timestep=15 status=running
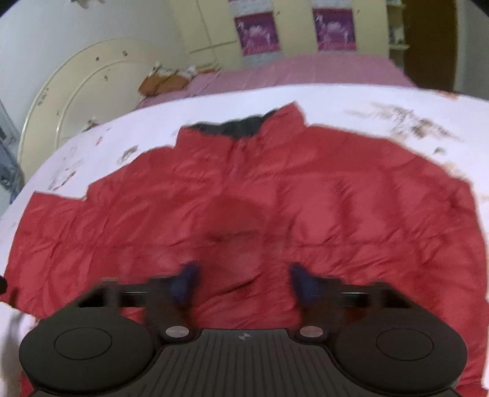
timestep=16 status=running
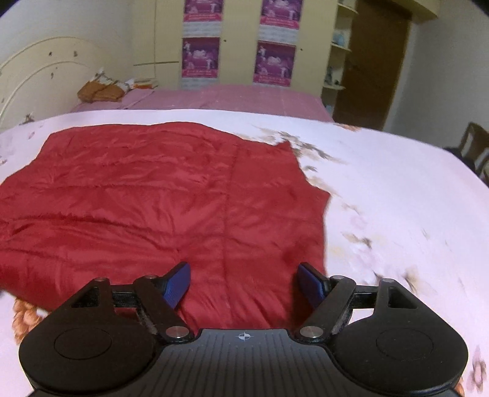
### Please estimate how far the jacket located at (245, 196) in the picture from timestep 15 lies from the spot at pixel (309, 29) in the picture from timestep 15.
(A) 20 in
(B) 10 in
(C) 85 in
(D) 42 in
C

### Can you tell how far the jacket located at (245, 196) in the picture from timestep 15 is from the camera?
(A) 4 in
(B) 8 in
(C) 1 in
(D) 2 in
B

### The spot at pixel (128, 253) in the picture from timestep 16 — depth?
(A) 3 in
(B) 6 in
B

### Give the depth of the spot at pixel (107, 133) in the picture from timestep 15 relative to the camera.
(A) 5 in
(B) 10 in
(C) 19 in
C

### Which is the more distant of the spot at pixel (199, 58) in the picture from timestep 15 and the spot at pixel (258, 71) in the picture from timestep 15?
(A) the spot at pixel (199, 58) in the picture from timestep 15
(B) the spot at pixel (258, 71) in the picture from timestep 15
A

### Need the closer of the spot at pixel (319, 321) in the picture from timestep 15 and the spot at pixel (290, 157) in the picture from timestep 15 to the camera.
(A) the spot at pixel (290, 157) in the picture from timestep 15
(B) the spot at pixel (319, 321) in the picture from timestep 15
B

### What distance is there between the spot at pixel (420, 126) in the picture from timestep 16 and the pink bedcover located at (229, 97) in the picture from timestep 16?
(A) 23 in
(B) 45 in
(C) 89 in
C

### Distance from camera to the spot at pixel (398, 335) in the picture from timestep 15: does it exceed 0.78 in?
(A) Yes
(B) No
A

